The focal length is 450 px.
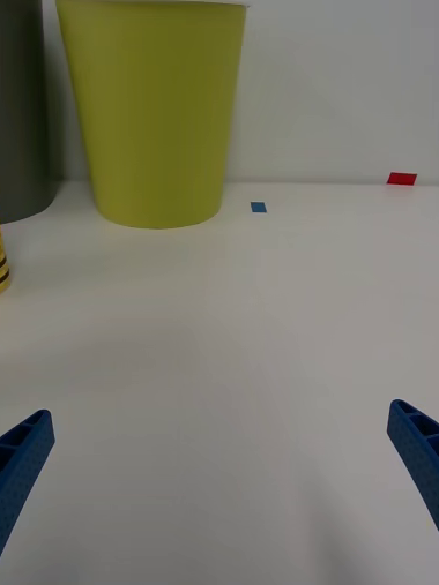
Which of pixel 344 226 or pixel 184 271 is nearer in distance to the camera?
pixel 184 271

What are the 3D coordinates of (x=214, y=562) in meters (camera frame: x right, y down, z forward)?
(-0.002, 0.125, 0.209)

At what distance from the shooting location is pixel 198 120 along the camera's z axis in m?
0.473

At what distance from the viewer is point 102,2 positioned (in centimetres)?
39.2

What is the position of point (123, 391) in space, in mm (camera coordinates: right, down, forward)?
(-64, 66, 300)

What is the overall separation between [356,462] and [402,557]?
55 mm

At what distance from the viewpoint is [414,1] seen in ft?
1.870

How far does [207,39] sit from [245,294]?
246 mm

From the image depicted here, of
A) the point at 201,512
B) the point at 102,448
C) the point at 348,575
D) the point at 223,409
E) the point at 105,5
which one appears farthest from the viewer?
the point at 105,5

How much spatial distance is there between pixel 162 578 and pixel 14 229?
1.387 ft

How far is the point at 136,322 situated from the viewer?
368 mm

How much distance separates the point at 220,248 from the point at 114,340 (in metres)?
0.184

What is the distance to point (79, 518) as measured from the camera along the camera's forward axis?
225 mm

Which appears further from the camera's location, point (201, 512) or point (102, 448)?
point (102, 448)

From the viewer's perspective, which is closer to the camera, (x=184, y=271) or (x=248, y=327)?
(x=248, y=327)

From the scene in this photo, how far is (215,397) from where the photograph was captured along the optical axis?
30.0 cm

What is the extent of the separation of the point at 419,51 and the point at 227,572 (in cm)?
66.1

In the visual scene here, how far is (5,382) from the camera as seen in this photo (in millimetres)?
303

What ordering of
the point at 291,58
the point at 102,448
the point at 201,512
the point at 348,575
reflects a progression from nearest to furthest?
the point at 348,575, the point at 201,512, the point at 102,448, the point at 291,58

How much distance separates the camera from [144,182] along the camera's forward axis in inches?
19.50

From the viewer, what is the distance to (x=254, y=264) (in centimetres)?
46.0

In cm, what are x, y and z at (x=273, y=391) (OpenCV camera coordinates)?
(3.6, 6.7, 30.6)

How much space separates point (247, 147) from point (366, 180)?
19.6cm
